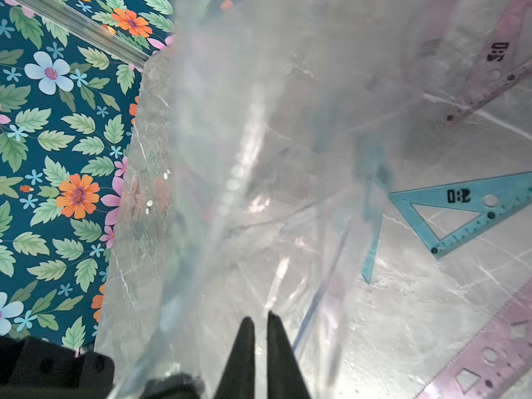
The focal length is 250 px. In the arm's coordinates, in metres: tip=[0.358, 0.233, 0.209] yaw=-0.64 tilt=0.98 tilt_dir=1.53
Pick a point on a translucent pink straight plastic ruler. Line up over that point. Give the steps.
Translucent pink straight plastic ruler: at (444, 398)
Going straight down, the gripper lands at: (389, 292)
Gap right in the picture ≈ 0.029 m
Gap up in the picture ≈ -0.074 m
Picture right, in the arm's axes = (cos(yaw), sin(yaw)) = (cos(-0.64), sin(-0.64)) = (0.802, -0.597)
Picture up, in the arm's axes = (-sin(yaw), cos(yaw)) = (0.597, 0.802)
Move = gap right × picture right + gap up × picture up = 0.029 × (0.802, -0.597) + (-0.074) × (0.597, 0.802) = (-0.021, -0.077) m
Goal = tip + move = (0.358, 0.233) + (-0.021, -0.077) = (0.337, 0.156) m
Length of the move = √((-0.021)² + (-0.077)²) = 0.080 m
Already lined up (within 0.02 m)? 0.080 ≥ 0.02, so no
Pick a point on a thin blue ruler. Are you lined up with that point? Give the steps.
Thin blue ruler: at (497, 196)
Going straight down, the gripper lands at: (389, 292)
Gap right in the picture ≈ 0.088 m
Gap up in the picture ≈ 0.072 m
Picture right, in the arm's axes = (cos(yaw), sin(yaw)) = (cos(-0.64), sin(-0.64)) = (0.802, -0.597)
Picture up, in the arm's axes = (-sin(yaw), cos(yaw)) = (0.597, 0.802)
Move = gap right × picture right + gap up × picture up = 0.088 × (0.802, -0.597) + 0.072 × (0.597, 0.802) = (0.114, 0.005) m
Goal = tip + move = (0.358, 0.233) + (0.114, 0.005) = (0.472, 0.238) m
Length of the move = √(0.114² + 0.005²) = 0.114 m
Lined up (within 0.02 m)? 0.114 ≥ 0.02, so no
